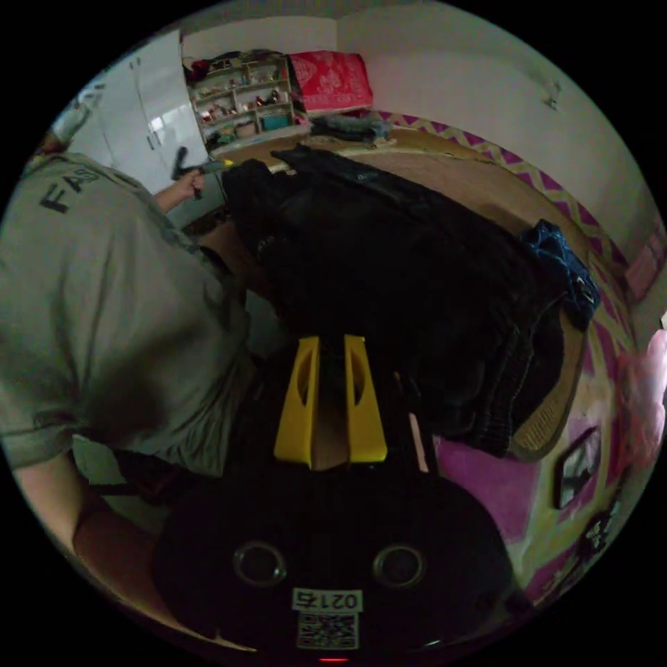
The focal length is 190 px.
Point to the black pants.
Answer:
(389, 278)

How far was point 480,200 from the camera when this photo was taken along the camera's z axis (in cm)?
46.3

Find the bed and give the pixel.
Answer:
(549, 417)

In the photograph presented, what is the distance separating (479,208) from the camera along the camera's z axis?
1.409ft

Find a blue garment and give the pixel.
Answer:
[559,267]

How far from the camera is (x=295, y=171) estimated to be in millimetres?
553

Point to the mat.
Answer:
(479, 180)

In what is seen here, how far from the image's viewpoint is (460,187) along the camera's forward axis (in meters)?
0.507
